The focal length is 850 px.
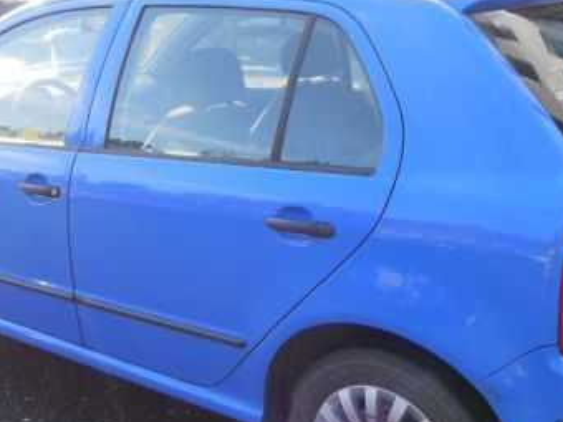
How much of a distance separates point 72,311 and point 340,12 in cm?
145

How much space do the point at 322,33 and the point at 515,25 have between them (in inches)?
22.7

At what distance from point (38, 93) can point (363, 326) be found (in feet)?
5.30

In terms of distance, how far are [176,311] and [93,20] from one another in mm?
1111

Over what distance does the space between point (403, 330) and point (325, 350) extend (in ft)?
1.19

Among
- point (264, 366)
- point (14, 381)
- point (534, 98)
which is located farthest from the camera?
point (14, 381)

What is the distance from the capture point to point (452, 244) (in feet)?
7.14

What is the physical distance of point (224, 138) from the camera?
267 cm

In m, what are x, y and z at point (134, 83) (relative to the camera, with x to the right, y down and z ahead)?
(-0.50, -0.43, 2.87)

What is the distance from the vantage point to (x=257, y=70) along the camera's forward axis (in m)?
2.70

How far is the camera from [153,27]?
9.50 ft

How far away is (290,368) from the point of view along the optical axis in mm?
2640

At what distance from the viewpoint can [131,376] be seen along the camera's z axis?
3.00 m

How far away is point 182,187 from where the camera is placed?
2.63 meters

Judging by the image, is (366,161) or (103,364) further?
(103,364)

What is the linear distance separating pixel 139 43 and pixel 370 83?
919 mm

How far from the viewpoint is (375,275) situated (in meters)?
2.29

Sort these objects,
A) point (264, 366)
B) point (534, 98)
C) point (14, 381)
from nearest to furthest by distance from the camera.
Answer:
point (534, 98)
point (264, 366)
point (14, 381)

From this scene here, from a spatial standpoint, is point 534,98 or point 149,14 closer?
point 534,98

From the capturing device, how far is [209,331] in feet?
8.86

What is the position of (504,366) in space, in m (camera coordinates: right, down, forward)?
(0.57, 0.40, 2.17)

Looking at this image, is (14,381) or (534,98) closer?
(534,98)

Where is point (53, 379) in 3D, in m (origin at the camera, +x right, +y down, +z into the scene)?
(-0.98, 0.73, 3.64)
